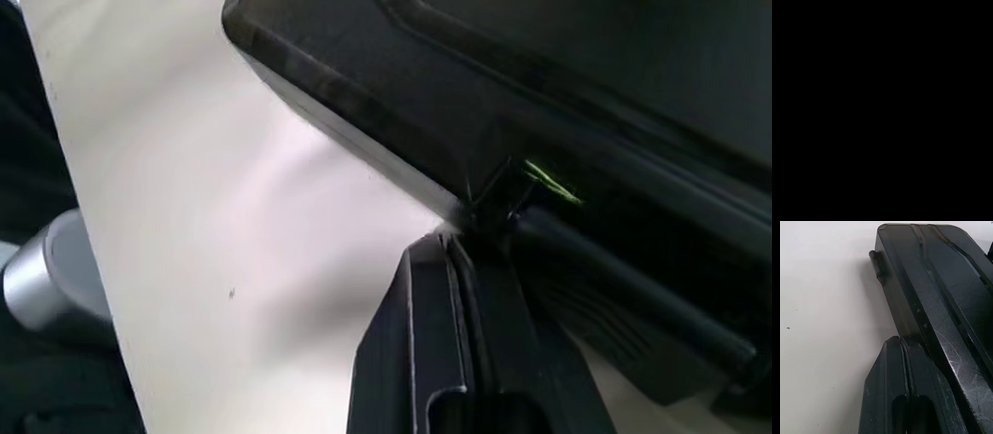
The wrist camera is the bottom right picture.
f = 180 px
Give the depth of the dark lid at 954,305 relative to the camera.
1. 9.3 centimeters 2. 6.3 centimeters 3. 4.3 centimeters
1.
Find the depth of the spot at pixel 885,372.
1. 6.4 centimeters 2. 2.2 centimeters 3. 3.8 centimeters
1.
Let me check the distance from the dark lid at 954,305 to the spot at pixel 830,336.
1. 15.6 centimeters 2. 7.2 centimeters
2.
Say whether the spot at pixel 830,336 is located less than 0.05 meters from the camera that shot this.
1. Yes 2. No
2.
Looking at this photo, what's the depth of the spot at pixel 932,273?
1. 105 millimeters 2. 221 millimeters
1.
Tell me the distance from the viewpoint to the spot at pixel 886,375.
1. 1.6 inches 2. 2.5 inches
2.
